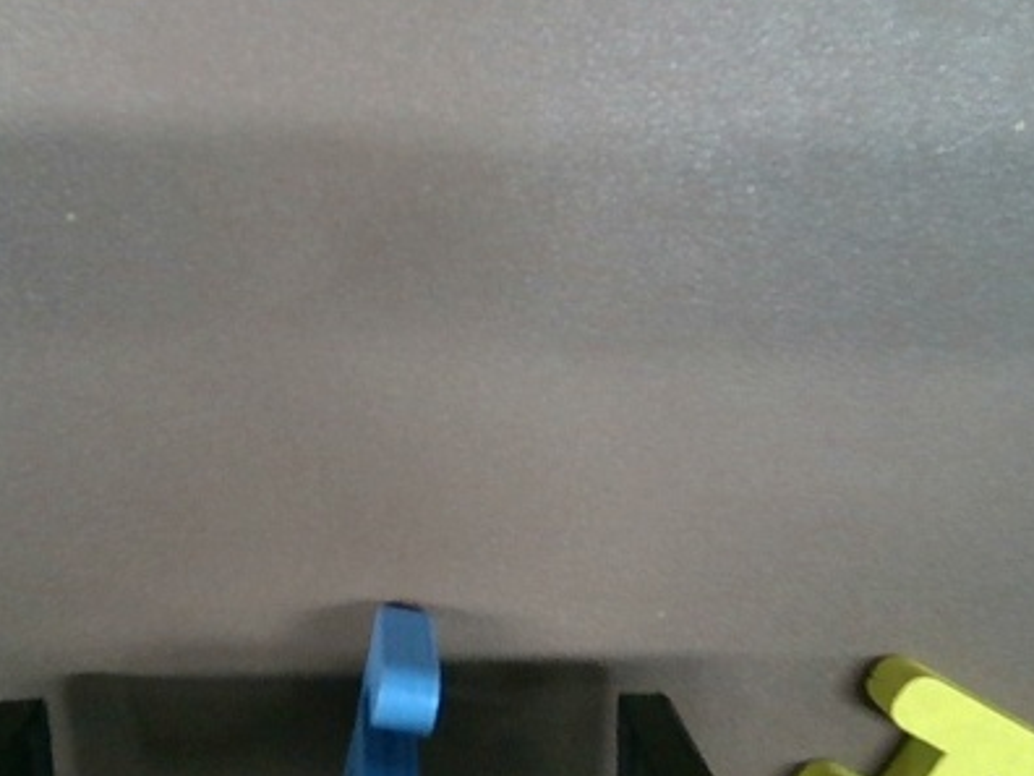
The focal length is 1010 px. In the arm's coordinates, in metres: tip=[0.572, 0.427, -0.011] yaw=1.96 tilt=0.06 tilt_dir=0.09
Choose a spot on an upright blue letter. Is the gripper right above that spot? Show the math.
Upright blue letter: pixel (387, 759)
Where the gripper would land: (335, 713)
Error right in the picture ≈ 0.009 m
Error up in the picture ≈ 0.009 m (measured in the arm's xy plane; from this camera angle, the point appears below the landing spot)
Picture right, in the arm's axes = (cos(yaw), sin(yaw)) = (cos(1.96), sin(1.96)) = (-0.379, 0.925)
Picture up, in the arm's axes = (-sin(yaw), cos(yaw)) = (-0.925, -0.379)
Move = error right × picture right + error up × picture up = 0.009 × (-0.379, 0.925) + 0.009 × (-0.925, -0.379) = (-0.012, 0.005) m
New position = tip + move = (0.572, 0.427) + (-0.012, 0.005) = (0.560, 0.432) m
Length of the move = √((-0.012)² + 0.005²) = 0.013 m
Lined up (within 0.02 m)? 0.013 < 0.02, so yes
